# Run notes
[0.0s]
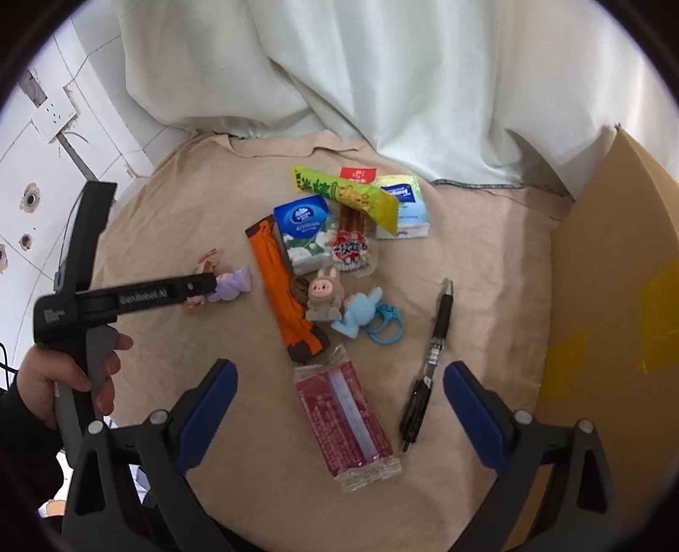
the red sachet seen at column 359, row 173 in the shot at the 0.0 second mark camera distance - 30.5 cm.
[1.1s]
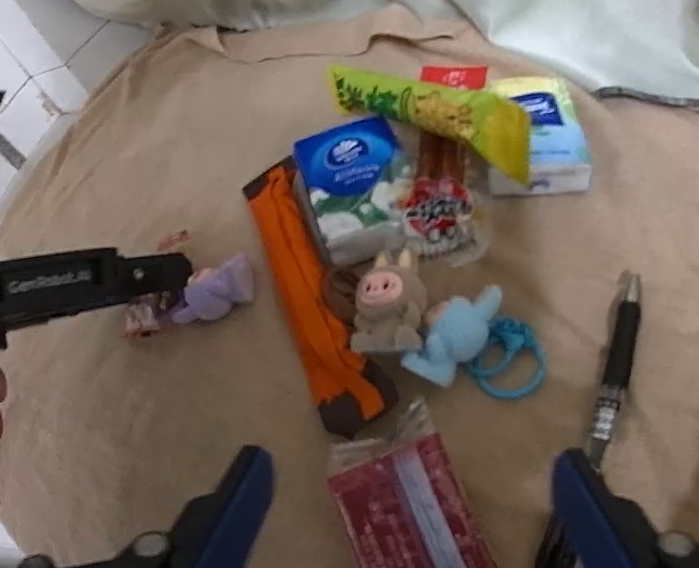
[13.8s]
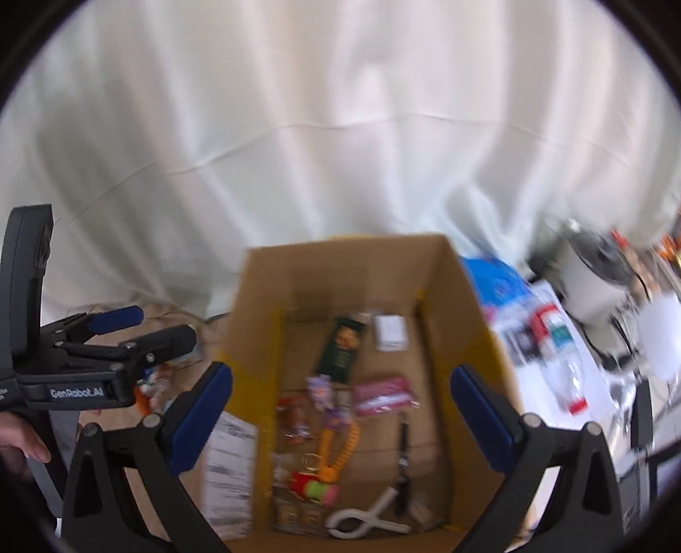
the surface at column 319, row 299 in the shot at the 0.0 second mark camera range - 21.0 cm.
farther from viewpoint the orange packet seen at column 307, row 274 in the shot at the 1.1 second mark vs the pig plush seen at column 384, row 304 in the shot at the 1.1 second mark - The orange packet.
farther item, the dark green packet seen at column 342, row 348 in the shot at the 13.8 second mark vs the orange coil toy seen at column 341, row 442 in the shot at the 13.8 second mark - The dark green packet.
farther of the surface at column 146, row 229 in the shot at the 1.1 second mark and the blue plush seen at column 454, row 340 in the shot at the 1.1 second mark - The surface at column 146, row 229 in the shot at the 1.1 second mark.
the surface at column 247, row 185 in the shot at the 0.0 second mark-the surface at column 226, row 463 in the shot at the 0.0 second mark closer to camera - The surface at column 226, row 463 in the shot at the 0.0 second mark.
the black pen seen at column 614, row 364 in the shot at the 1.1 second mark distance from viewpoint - 14.9 cm.
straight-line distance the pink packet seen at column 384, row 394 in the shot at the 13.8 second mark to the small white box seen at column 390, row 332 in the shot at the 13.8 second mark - 9.0 cm.
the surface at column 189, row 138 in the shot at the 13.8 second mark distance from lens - 24.0 cm.
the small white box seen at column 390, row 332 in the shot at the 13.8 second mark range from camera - 36.6 cm.
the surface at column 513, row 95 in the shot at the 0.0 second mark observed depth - 17.1 cm.
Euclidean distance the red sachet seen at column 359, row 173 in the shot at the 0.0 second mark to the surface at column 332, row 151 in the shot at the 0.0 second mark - 7.7 cm.
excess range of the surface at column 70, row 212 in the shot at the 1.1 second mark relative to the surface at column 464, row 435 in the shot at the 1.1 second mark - 15.4 cm.
